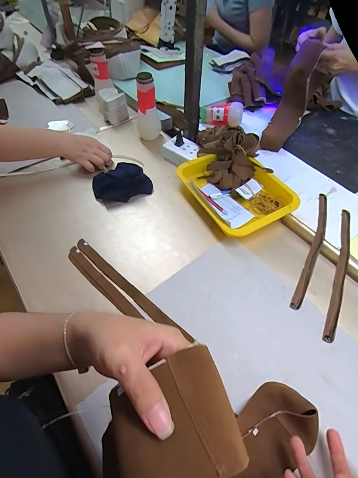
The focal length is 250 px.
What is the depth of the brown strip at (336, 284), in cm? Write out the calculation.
Edges: (348, 211), (327, 343)
Actual span ≈ 26.4 cm
Span in the image = √((348 − 327)² + (343 − 211)²) = 134 px
Depth = focal length × actual span ÷ span in the image = 250 × 26.4 ÷ 134 = 49.3 cm
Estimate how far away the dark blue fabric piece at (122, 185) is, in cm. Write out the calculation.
Edges: (92, 183), (152, 183)
Actual span ≈ 15.1 cm
Span in the image = 152 − 92 = 60 px
Depth = focal length × actual span ÷ span in the image = 250 × 15.1 ÷ 60 = 62.9 cm
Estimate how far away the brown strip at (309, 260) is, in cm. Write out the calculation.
Edges: (326, 197), (295, 310)
Actual span ≈ 24.8 cm
Span in the image = √((326 − 295)² + (310 − 197)²) = 117 px
Depth = focal length × actual span ÷ span in the image = 250 × 24.8 ÷ 117 = 53.0 cm
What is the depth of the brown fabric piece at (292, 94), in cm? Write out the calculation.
Edges: (320, 40), (274, 151)
Actual span ≈ 33.9 cm
Span in the image = √((320 − 274)² + (151 − 40)²) = 120 px
Depth = focal length × actual span ÷ span in the image = 250 × 33.9 ÷ 120 = 70.6 cm
